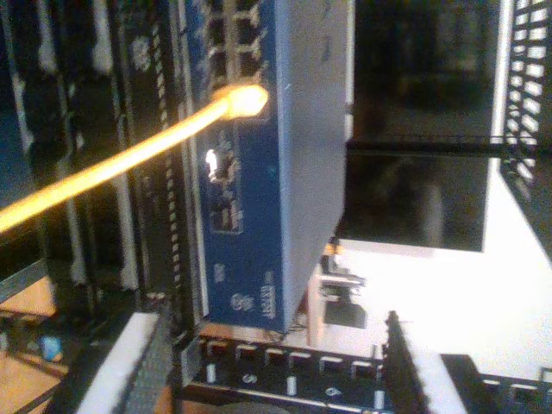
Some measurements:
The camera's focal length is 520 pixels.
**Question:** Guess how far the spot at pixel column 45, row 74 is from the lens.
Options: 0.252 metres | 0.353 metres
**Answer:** 0.252 metres

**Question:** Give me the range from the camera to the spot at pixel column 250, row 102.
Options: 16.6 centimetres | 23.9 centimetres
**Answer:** 23.9 centimetres

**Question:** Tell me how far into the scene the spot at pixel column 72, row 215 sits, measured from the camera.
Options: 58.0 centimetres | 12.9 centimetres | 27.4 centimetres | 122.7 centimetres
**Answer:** 27.4 centimetres

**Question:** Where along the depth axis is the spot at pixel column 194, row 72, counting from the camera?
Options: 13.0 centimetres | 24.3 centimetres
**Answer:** 24.3 centimetres

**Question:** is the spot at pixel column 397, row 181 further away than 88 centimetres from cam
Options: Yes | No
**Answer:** Yes

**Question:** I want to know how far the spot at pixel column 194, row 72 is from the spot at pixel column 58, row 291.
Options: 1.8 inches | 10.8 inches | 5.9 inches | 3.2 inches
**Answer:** 5.9 inches

